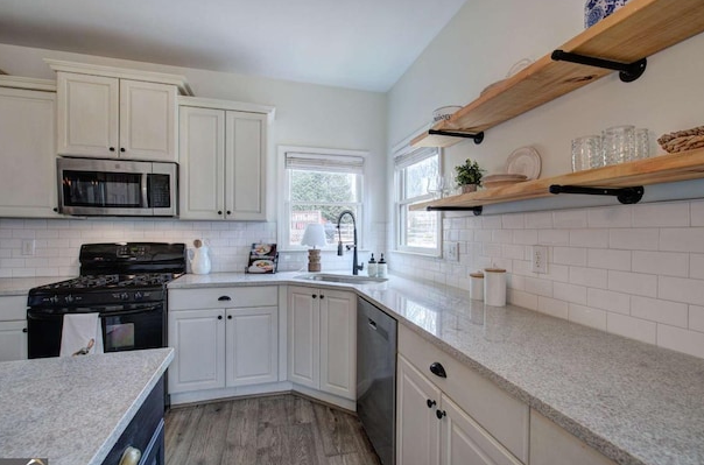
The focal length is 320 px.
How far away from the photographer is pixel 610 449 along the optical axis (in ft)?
1.94

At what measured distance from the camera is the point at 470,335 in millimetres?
1196

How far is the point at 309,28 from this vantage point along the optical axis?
2387 millimetres

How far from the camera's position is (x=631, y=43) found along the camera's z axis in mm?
1048

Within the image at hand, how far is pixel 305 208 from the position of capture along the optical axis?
3229 mm

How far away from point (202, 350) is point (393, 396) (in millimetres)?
1532

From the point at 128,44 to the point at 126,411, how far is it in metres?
2.99

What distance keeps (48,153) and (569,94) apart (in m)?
3.35

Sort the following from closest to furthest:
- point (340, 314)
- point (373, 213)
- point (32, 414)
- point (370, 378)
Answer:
point (32, 414) < point (370, 378) < point (340, 314) < point (373, 213)

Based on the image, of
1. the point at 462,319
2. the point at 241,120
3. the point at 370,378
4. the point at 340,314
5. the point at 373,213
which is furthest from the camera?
the point at 373,213

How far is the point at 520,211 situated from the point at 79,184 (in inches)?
118

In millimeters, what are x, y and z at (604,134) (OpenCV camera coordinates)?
(848, -329, 1102)

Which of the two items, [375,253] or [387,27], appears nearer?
[387,27]

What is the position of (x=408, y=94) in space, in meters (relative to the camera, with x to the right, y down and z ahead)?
(0.51, -1.23, 2.93)

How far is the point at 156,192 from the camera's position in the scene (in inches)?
100

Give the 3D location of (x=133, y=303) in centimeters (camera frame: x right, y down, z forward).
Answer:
(-149, 48, 219)

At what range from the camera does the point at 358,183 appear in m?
3.39

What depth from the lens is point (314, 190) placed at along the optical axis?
3245 mm

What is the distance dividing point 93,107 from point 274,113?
1.39 m

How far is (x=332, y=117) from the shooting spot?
3271mm

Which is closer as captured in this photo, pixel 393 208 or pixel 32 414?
pixel 32 414

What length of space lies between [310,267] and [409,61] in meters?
2.02

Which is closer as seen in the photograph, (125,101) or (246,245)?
(125,101)
